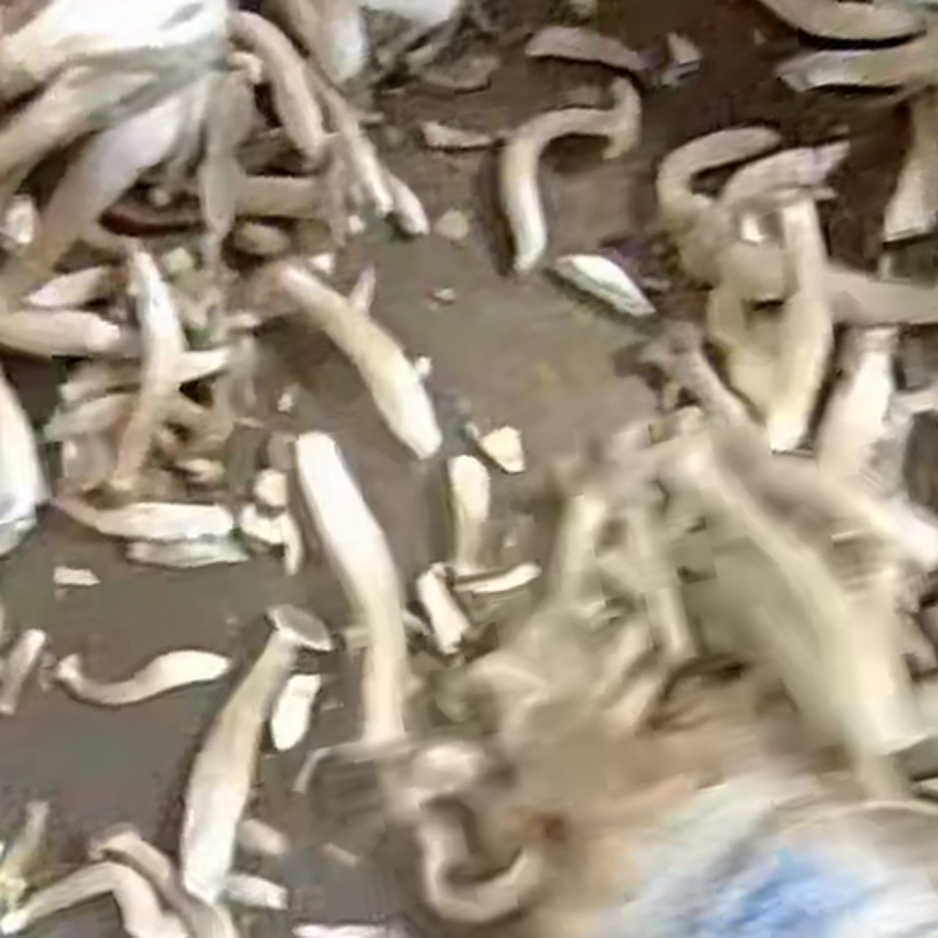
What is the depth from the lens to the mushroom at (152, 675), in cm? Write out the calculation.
Edge pixels: (54, 683), (230, 671)
Actual size parallel to the image plane ≈ 6.3 cm
Size in the image = √((230 - 54)² + (683 - 671)²) = 176 px
Focal length ≈ 1390 px
Distance from the camera = focal length × actual size / size in the image = 1390 × 6.3 / 176 = 49.8 cm
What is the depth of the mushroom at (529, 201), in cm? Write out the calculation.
Edge pixels: (636, 91), (509, 259)
Actual size parallel to the image plane ≈ 8.1 cm
Size in the image = √((636 - 509)² + (259 - 91)²) = 211 px
Distance from the camera = focal length × actual size / size in the image = 1390 × 8.1 / 211 = 53.4 cm
